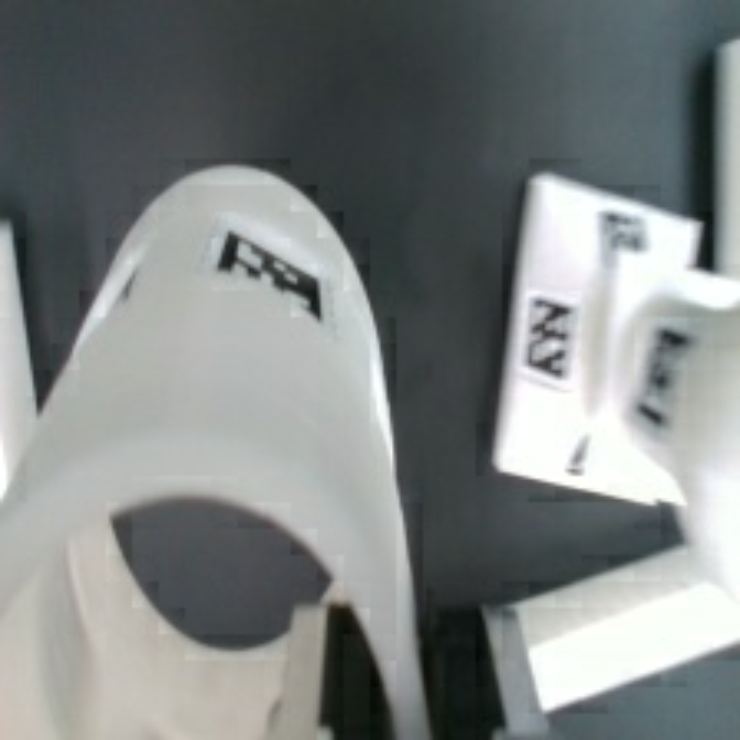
Q: Depth estimate for the spot at (84, 282), please.
A: About 25.2 centimetres from the camera.
Q: Depth estimate for the spot at (100, 193), please.
A: About 24.8 centimetres from the camera.
Q: Depth estimate for the spot at (450, 401), please.
A: About 27.6 centimetres from the camera.
Q: Depth estimate for the spot at (454, 216), please.
A: About 26.6 centimetres from the camera.
